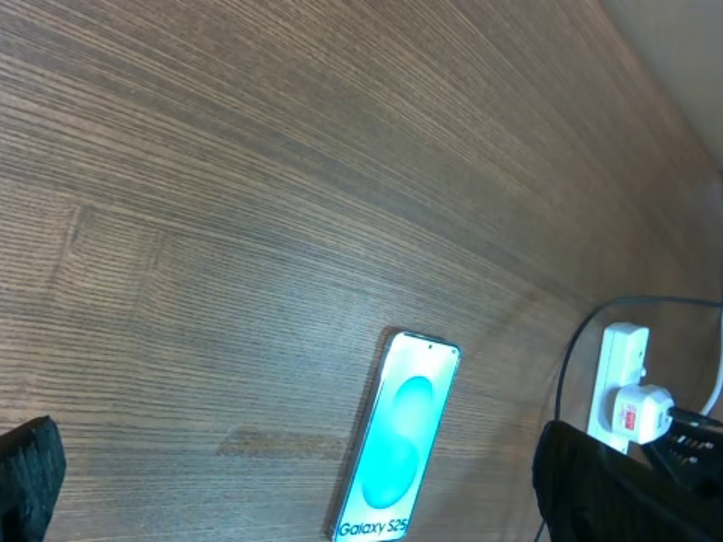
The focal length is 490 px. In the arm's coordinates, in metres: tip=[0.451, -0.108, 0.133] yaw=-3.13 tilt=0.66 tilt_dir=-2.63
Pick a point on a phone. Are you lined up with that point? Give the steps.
Phone: at (420, 359)
Going straight down, the gripper lands at: (115, 303)
Gap right in the picture ≈ 0.189 m
Gap up in the picture ≈ -0.058 m
Picture right, in the arm's axes = (cos(yaw), sin(yaw)) = (cos(-3.13), sin(-3.13)) = (-1.000, -0.012)
Picture up, in the arm's axes = (-sin(yaw), cos(yaw)) = (0.012, -1.000)
Move = gap right × picture right + gap up × picture up = 0.189 × (-1.000, -0.012) + (-0.058) × (0.012, -1.000) = (-0.190, 0.056) m
New position = tip + move = (0.451, -0.108) + (-0.190, 0.056) = (0.261, -0.052) m
Distance to move = √((-0.190)² + 0.056²) = 0.198 m
Lined up (within 0.02 m)? 0.198 ≥ 0.02, so no
